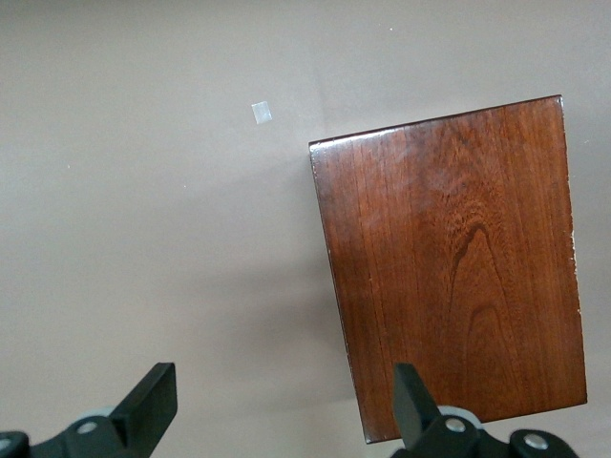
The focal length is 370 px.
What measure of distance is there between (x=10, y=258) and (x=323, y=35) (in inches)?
23.80

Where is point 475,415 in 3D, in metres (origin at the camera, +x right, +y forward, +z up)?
(0.189, 0.413, -0.206)

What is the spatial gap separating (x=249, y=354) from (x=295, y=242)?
20.4cm

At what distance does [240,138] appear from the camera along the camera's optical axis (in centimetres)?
56.7

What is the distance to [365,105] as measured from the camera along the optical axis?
1.843 feet

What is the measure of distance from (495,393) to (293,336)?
310 millimetres

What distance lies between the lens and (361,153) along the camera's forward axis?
368 mm

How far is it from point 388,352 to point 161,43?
53.2 cm

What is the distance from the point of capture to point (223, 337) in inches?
24.10

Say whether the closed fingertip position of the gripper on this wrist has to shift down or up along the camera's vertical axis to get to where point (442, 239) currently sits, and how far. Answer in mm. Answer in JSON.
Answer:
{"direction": "up", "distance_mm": 55}

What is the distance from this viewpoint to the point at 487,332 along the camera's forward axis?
0.399 metres

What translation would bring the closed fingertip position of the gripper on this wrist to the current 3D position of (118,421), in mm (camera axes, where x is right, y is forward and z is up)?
(-49, -50, 4)

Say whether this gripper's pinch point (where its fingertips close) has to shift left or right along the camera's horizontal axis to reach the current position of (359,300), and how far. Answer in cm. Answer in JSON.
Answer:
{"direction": "right", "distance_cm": 6.4}

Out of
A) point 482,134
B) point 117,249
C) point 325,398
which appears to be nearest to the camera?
point 482,134

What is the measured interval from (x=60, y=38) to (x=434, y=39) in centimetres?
55.6

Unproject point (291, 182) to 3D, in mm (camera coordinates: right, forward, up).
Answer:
(-26, 578, 79)

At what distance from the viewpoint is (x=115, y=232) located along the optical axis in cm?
58.6

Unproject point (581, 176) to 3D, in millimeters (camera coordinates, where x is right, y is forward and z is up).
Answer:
(434, 582, 89)

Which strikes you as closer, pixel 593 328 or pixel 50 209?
pixel 50 209

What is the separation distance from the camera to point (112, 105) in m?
0.557

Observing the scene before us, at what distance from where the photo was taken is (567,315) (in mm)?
397

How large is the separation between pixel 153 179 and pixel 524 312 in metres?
0.535

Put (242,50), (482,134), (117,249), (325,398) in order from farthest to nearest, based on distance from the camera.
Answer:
(325,398), (117,249), (242,50), (482,134)

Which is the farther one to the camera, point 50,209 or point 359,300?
point 50,209

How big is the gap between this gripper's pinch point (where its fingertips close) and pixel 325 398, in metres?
0.517

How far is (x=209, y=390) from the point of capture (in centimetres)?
62.5

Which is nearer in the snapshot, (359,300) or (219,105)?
(359,300)
